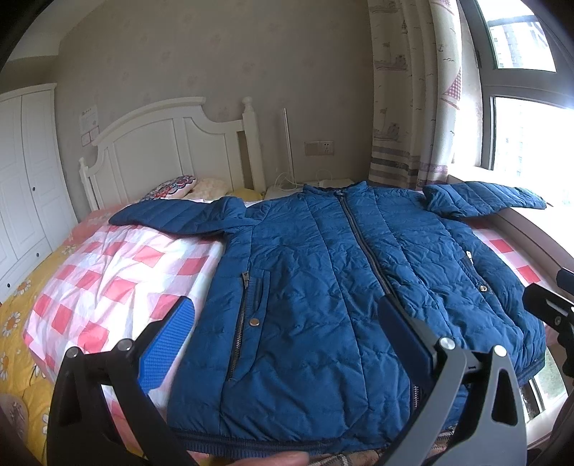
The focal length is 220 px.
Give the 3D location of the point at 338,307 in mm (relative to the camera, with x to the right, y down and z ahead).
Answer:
(60, 83, 239)

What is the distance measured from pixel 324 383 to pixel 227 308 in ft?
0.52

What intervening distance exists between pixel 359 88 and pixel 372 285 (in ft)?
4.10

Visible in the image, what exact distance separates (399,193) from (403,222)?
0.17 metres

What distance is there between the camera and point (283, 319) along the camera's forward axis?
23.7 cm

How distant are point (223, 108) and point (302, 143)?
52.1 cm

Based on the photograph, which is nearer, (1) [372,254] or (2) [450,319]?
(2) [450,319]

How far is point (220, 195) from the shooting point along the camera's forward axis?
1150 mm

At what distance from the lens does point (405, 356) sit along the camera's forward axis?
0.240 ft

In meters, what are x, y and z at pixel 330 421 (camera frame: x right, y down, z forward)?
(0.037, 0.154, 0.131)

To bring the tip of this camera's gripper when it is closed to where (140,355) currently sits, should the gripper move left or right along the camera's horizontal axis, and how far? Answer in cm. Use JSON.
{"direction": "left", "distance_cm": 5.2}

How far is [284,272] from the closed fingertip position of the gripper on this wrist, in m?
0.18

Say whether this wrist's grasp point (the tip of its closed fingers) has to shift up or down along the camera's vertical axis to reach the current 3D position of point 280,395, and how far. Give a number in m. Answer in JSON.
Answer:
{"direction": "down", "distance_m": 0.107}

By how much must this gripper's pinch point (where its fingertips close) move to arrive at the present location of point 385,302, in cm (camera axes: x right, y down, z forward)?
(5.0, -0.1, -3.2)

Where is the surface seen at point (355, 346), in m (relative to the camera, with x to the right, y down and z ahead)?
(0.068, 0.110, 0.190)

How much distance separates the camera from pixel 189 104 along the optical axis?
1.05 metres

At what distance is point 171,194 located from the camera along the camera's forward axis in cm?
96.9

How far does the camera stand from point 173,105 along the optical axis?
1.04m

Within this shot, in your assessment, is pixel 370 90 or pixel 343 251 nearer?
pixel 343 251

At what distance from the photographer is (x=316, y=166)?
4.224 ft

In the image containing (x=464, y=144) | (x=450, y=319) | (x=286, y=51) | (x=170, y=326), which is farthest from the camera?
(x=286, y=51)

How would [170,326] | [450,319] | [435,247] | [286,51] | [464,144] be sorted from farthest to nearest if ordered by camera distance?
[286,51]
[464,144]
[435,247]
[450,319]
[170,326]

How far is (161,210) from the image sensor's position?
54.6 cm

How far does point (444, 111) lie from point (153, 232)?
914 mm

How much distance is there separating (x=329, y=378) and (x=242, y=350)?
0.10 metres

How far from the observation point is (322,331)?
0.698 ft

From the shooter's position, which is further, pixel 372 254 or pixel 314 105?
pixel 314 105
